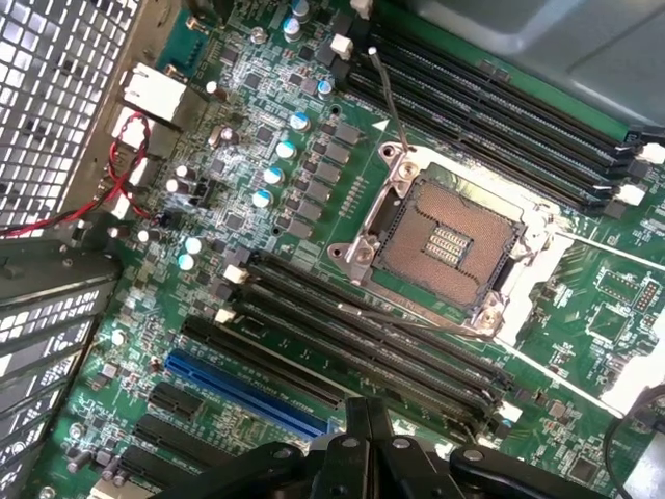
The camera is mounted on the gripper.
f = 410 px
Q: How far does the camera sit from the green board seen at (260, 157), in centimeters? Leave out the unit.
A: 20.6
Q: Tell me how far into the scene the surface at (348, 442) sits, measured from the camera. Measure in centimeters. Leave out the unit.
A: 10.7
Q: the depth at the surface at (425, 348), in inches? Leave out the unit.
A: 8.3
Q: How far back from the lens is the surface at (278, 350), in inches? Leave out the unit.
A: 7.4
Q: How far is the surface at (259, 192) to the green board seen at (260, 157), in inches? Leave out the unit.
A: 0.8
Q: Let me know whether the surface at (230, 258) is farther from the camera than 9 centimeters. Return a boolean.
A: true
